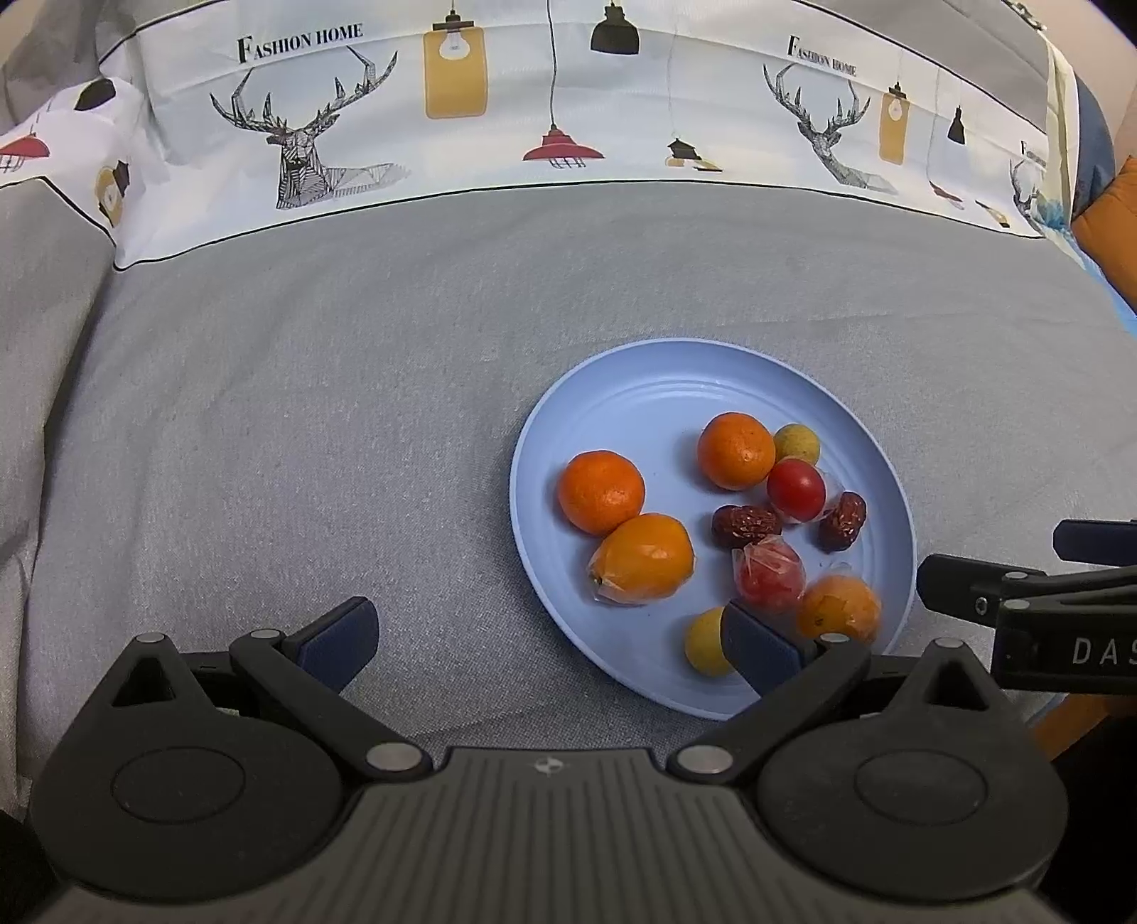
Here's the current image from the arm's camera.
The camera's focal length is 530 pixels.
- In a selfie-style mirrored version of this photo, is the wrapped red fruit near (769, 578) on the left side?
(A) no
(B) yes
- (B) yes
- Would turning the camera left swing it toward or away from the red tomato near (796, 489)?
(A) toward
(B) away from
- (B) away from
